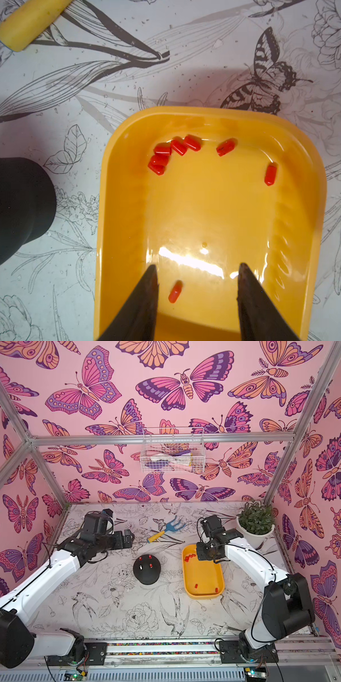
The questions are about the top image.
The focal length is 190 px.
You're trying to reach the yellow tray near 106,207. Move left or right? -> left
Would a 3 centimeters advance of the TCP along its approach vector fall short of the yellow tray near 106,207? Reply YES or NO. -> YES
